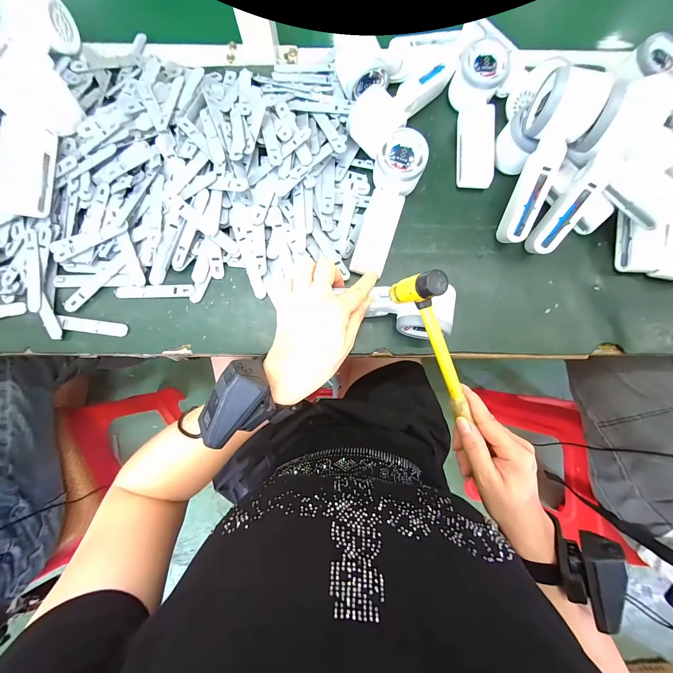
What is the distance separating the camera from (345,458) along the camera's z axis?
32.2 cm

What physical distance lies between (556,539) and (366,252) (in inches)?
13.52

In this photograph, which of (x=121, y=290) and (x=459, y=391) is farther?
(x=121, y=290)

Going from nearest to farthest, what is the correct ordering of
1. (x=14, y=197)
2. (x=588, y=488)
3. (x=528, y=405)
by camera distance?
(x=14, y=197)
(x=588, y=488)
(x=528, y=405)

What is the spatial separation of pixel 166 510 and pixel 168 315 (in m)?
0.205

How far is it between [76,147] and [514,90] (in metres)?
0.565

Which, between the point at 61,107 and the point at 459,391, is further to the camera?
the point at 61,107

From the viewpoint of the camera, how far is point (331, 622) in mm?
157

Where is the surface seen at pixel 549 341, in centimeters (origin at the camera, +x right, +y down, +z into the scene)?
(26.0, 0.6, 34.7)

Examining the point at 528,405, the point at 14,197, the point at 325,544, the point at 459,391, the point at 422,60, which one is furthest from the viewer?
the point at 528,405

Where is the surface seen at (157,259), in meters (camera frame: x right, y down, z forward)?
(-0.214, -0.092, 0.339)

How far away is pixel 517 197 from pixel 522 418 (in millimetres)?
634

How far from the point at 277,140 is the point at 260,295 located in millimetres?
187

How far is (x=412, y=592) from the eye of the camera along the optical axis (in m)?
0.170

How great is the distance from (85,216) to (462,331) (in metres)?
0.481

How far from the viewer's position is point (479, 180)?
0.365 m

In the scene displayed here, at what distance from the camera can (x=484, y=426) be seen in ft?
0.897

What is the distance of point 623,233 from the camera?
1.162 ft

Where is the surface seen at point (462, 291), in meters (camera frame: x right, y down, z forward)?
(0.158, -0.056, 0.356)

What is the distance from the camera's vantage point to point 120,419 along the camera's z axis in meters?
0.772

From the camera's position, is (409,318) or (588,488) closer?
(409,318)

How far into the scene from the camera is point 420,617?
161 mm

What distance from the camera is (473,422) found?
0.279m
